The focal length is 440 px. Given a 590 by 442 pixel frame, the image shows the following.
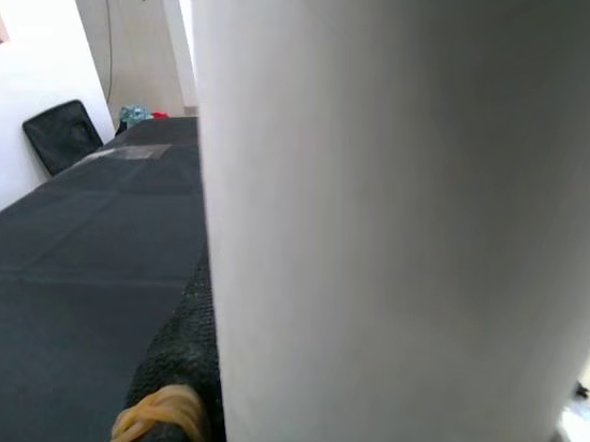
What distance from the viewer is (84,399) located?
311mm

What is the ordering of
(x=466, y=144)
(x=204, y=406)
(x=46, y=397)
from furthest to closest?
(x=46, y=397)
(x=204, y=406)
(x=466, y=144)

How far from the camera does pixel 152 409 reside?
0.06 meters

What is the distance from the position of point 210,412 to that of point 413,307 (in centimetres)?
3.6

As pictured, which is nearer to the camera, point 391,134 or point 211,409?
point 391,134

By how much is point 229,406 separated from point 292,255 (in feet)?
0.10

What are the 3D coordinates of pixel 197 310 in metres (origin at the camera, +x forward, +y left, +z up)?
(0.072, 0.016, -0.015)

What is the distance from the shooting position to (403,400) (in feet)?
0.17

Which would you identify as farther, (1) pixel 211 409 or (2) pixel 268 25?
(1) pixel 211 409

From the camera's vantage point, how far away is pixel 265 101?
0.04 meters

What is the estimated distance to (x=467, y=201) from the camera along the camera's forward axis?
4.3cm

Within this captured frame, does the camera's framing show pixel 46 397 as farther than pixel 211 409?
Yes

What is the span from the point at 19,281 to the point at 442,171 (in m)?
0.52

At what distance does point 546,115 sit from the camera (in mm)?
40

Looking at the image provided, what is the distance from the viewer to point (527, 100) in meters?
0.04

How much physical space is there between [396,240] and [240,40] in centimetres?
2.6

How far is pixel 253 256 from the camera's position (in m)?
0.05

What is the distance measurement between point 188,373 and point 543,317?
0.159 ft

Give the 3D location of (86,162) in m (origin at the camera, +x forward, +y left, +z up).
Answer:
(0.792, 0.383, 0.107)

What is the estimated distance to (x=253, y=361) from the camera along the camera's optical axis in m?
0.06

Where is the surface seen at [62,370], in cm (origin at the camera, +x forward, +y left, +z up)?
(33.8, 18.4, -11.9)

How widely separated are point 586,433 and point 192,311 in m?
0.06

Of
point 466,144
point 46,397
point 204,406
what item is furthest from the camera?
point 46,397
